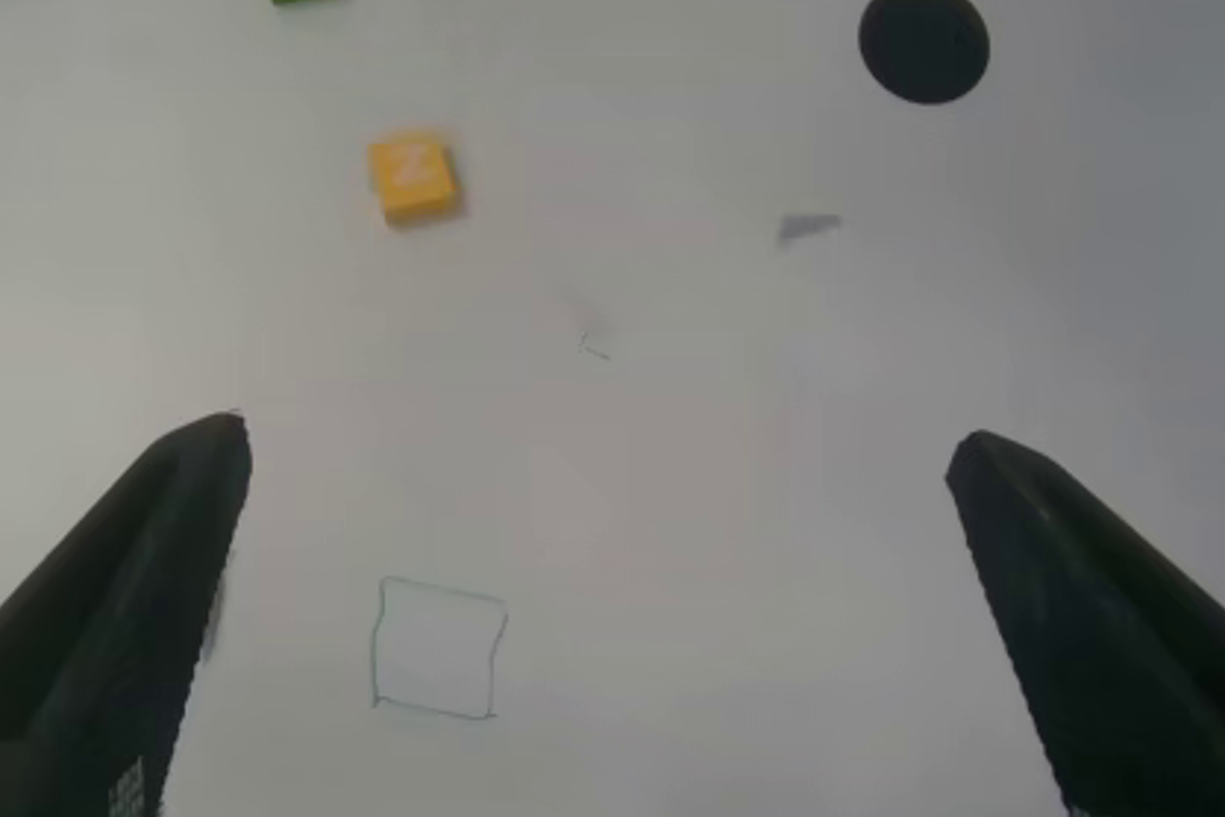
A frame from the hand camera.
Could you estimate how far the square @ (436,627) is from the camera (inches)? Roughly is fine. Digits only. 15
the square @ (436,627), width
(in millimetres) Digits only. 47
